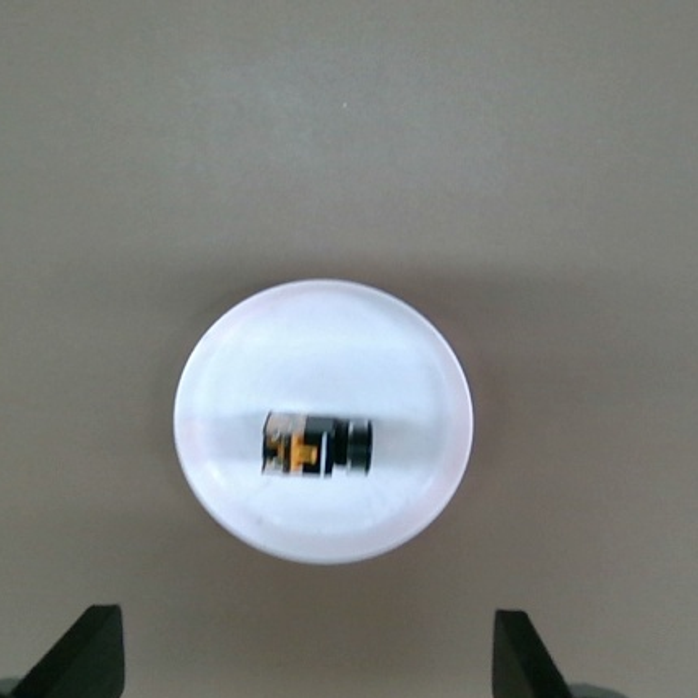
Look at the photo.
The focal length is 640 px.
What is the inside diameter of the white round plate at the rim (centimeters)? Roughly 17.2 cm
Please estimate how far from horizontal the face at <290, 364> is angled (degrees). Roughly 2 deg
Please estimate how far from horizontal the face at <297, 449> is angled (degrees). Roughly 7 deg
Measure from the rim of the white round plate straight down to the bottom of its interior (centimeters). Roughly 1.5 cm
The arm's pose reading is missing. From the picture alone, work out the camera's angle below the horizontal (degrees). Roughly 79 deg
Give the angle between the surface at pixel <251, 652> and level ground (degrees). Roughly 0 deg
